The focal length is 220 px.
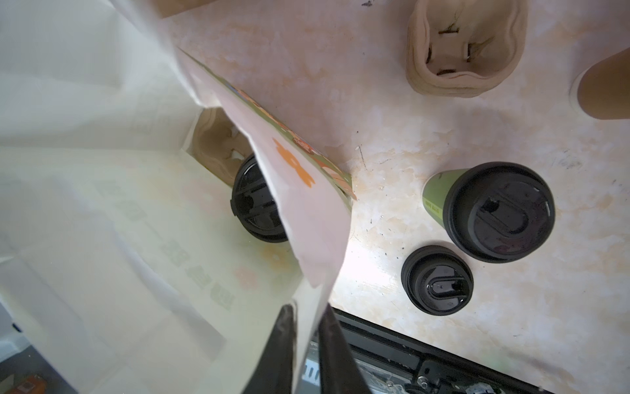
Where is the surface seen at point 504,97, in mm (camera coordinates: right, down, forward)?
(260, -109, 288)

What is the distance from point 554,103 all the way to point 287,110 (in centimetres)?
34.8

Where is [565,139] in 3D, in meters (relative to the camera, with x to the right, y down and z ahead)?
(0.334, -0.057, 0.283)

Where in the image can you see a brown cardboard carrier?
(215, 143)

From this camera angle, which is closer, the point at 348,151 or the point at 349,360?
the point at 349,360

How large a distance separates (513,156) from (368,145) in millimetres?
189

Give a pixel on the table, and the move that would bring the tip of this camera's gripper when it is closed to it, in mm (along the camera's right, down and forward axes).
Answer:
[426,143], offset (169, -107, 213)

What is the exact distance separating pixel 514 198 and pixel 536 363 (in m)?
0.31

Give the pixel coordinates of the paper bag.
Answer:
[304, 221]

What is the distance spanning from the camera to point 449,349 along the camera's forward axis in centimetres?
33.5

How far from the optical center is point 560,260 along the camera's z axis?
300 mm

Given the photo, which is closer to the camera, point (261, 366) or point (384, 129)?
point (261, 366)

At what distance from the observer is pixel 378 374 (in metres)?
0.35

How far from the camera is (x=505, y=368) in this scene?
0.33 metres

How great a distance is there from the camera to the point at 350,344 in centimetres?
35.5

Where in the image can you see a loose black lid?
[437,279]

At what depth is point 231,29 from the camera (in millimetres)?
328

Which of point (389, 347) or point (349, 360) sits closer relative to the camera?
point (349, 360)

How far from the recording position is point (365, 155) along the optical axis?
321 millimetres

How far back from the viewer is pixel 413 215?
0.32 meters

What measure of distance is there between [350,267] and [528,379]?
0.30m
